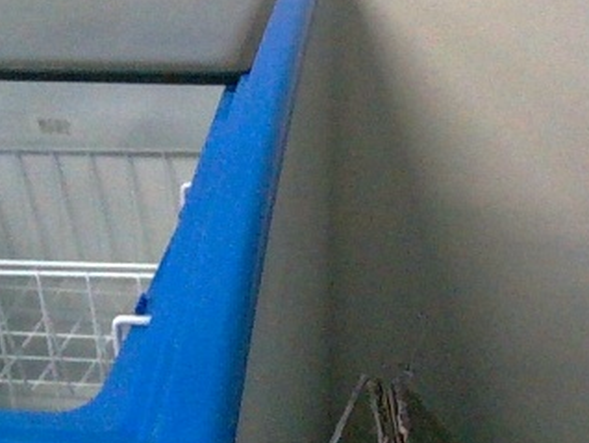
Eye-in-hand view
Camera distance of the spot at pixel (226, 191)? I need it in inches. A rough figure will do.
It's about 13 inches away.
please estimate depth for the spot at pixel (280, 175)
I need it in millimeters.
I'd say 378 millimeters.
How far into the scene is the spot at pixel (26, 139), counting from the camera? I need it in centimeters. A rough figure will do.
It's 82 centimeters away.
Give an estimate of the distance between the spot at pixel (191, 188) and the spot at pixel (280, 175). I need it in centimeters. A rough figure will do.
The distance is about 5 centimeters.
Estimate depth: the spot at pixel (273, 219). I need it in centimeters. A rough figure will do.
That's 35 centimeters.
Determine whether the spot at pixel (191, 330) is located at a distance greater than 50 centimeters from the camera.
no
